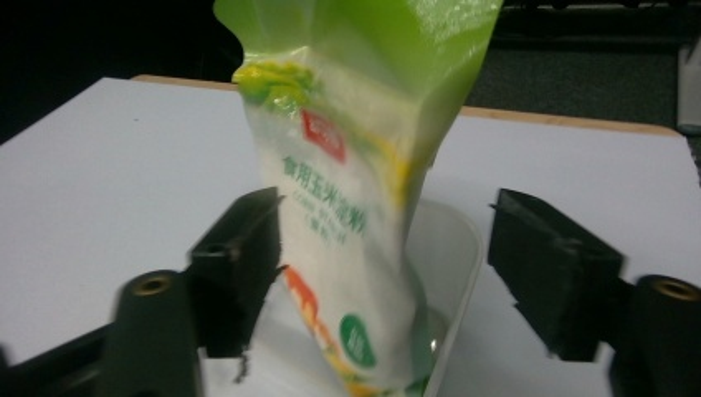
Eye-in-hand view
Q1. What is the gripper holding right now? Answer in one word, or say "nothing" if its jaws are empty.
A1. Nothing

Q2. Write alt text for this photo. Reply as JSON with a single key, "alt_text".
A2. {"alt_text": "A green and white food packet with Chinese writing stands in a white tray on a white tabletop, seen between the black jaws of a gripper."}

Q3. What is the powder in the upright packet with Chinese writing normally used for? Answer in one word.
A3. Cooking

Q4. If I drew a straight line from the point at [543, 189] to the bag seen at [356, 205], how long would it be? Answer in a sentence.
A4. A string stretched from the point at [543, 189] to the bag seen at [356, 205] would measure 20.7 cm.

